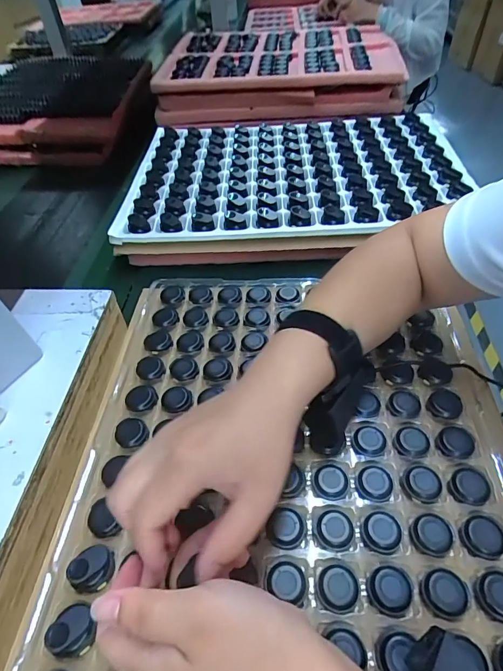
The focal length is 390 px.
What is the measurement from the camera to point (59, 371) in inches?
14.02

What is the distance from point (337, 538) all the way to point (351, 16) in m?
1.402

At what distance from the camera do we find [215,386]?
15.60 inches

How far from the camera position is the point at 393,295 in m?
0.335

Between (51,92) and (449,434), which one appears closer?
(449,434)

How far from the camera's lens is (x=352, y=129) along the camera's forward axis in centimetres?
67.6

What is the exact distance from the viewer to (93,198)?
752 millimetres

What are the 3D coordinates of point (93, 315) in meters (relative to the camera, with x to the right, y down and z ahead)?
(-0.162, -0.020, 0.400)

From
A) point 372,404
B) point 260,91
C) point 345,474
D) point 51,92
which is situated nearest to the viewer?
point 345,474

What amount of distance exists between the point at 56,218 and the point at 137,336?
1.195ft

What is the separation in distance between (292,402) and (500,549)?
190 millimetres

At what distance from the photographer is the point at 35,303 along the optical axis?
0.421 m

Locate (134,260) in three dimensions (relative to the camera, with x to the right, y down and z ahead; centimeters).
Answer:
(-16.3, -10.4, 54.1)

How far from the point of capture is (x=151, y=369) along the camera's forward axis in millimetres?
411

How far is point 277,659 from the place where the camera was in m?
0.187

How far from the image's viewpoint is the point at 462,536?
29.2cm

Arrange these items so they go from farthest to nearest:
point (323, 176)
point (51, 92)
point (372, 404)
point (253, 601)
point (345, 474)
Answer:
point (51, 92), point (323, 176), point (372, 404), point (345, 474), point (253, 601)

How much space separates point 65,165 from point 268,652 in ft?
2.893

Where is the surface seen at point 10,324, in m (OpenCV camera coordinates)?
(-0.205, -0.009, 0.333)

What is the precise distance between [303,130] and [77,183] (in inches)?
18.92

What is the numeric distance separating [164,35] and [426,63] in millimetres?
896

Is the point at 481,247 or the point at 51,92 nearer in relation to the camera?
the point at 481,247
